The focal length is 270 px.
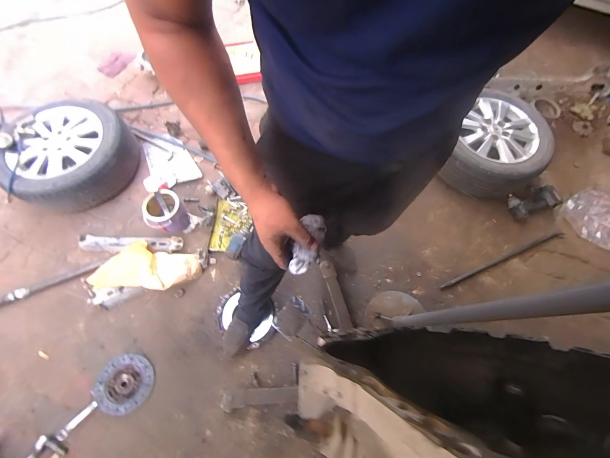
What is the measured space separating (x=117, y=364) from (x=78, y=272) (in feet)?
1.387

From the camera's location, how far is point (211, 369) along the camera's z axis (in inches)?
41.14

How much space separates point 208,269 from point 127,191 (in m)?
0.574

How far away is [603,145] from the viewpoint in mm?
1561

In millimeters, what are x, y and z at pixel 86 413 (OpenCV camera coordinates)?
(-759, 640, 948)

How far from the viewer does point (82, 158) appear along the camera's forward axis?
120.0 centimetres

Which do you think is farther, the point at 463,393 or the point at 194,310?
the point at 194,310

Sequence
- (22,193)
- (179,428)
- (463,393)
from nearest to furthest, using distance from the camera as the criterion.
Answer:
(463,393), (179,428), (22,193)

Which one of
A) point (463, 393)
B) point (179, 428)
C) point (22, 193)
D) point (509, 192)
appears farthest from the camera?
point (509, 192)

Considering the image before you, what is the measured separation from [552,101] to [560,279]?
1.019 metres

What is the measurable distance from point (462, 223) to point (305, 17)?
1407 mm

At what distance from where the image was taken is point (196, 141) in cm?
151.2

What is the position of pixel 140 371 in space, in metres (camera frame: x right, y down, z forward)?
(-0.615, 0.534, 1.021)

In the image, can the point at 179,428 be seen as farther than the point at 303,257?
Yes

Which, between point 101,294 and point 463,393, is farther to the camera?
point 101,294

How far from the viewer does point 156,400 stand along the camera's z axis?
99.2cm

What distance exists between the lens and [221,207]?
1.319m

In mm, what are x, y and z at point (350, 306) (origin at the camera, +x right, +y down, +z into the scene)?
(198, 333, 1178)

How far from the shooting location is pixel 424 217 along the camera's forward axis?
1387mm

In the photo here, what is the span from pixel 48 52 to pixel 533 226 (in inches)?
119.79

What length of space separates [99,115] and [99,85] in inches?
24.34

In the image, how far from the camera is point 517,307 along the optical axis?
1.742 feet

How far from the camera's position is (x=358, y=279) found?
4.073ft
